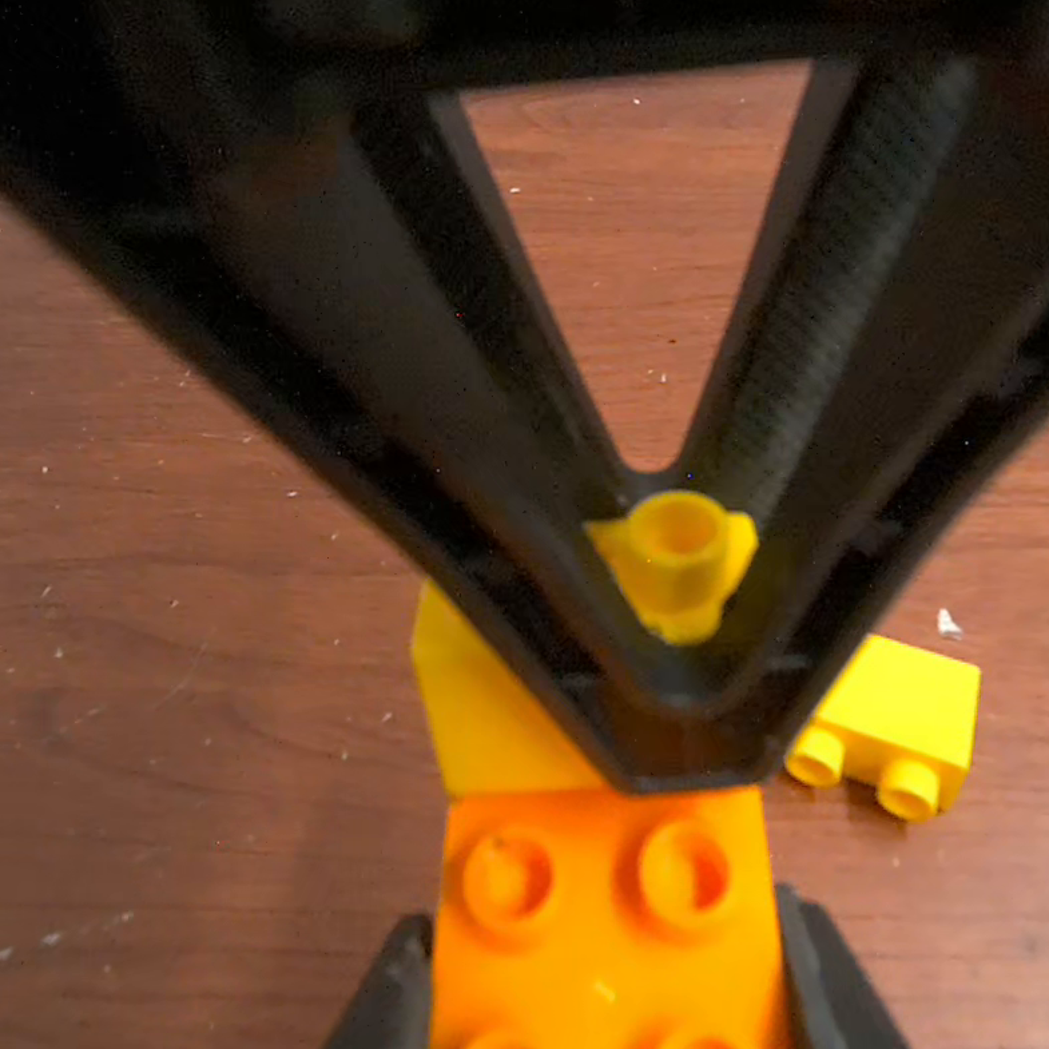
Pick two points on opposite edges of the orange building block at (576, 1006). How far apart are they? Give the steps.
Actual size: about 3.1 cm
Endpoints: (433, 1006), (785, 1006)
Size in pixels = 785 - 433 = 352 px
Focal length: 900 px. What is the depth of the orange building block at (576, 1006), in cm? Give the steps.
Depth = focal length * actual size / size in pixels = 900 * 3.1 / 352 = 7.9 cm
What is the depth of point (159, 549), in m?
0.199
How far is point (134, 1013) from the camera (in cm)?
13.8
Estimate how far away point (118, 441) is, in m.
0.222
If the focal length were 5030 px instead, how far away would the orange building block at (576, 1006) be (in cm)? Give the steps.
Depth = focal length * actual size / size in pixels = 5030 * 3.1 / 352 = 44.3 cm
